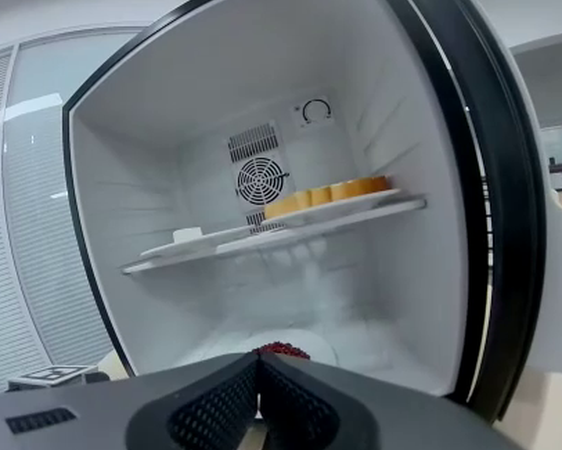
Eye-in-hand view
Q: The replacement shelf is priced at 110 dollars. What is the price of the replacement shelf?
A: The replacement shelf is priced at 110 dollars.
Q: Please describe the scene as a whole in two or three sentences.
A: An open refrigerator-like compartment appears tilted in the view, with a shelf holding white plates and a yellow-orange item with a scalloped edge. A round vent and a dial are set into the back wall, and a dark red object is partly visible near the bottom. Dark gripper fingers occupy the lower edge of the image, and a window with blinds is seen to the left.
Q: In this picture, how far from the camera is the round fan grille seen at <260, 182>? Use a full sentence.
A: Relative to the camera, the round fan grille seen at <260, 182> sits at a depth of 35.6 cm.
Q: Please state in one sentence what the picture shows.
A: The picture shows the inside of an open refrigerator with items on a shelf, viewed from a camera mounted on a gripper.
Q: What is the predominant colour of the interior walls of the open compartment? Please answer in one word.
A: White
